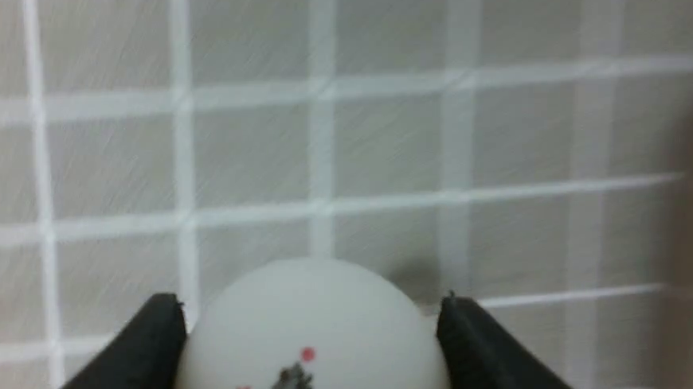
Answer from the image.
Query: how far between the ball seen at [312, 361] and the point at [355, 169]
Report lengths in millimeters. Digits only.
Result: 173
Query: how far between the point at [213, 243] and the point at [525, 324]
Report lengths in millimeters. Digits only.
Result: 124
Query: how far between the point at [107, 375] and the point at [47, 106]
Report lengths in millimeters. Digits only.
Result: 184
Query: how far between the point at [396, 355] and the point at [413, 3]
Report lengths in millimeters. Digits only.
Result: 185
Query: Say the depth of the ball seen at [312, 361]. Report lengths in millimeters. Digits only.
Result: 96
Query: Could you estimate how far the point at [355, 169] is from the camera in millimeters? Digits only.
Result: 267
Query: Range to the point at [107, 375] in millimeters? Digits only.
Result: 88
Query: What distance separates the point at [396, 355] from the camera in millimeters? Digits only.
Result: 100
